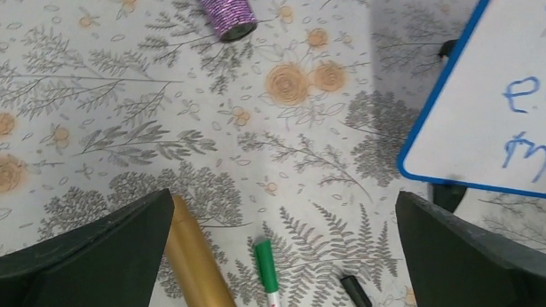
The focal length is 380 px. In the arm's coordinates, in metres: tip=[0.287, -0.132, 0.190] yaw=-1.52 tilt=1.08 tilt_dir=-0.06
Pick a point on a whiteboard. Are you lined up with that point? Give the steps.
Whiteboard: pixel (538, 126)
Going straight down, the gripper lands at: (240, 214)
Gap right in the picture ≈ 0.224 m
Gap up in the picture ≈ 0.068 m
Picture right, in the arm's axes = (cos(yaw), sin(yaw)) = (cos(-1.52), sin(-1.52)) = (0.051, -0.999)
Picture up, in the arm's axes = (-sin(yaw), cos(yaw)) = (0.999, 0.051)
Move = gap right × picture right + gap up × picture up = 0.224 × (0.051, -0.999) + 0.068 × (0.999, 0.051) = (0.079, -0.220) m
New position = tip + move = (0.287, -0.132) + (0.079, -0.220) = (0.366, -0.352) m
Distance to move = √(0.079² + (-0.220)²) = 0.234 m
Lined up (within 0.02 m)? 0.234 ≥ 0.02, so no
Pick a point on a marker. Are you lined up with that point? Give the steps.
Marker: pixel (350, 283)
Going straight down, the gripper lands at: (240, 214)
Gap right in the picture ≈ 0.091 m
Gap up in the picture ≈ -0.057 m
Picture right, in the arm's axes = (cos(yaw), sin(yaw)) = (cos(-1.52), sin(-1.52)) = (0.051, -0.999)
Picture up, in the arm's axes = (-sin(yaw), cos(yaw)) = (0.999, 0.051)
Move = gap right × picture right + gap up × picture up = 0.091 × (0.051, -0.999) + (-0.057) × (0.999, 0.051) = (-0.052, -0.094) m
New position = tip + move = (0.287, -0.132) + (-0.052, -0.094) = (0.235, -0.226) m
Distance to move = √((-0.052)² + (-0.094)²) = 0.107 m
Lined up (within 0.02 m)? 0.107 ≥ 0.02, so no
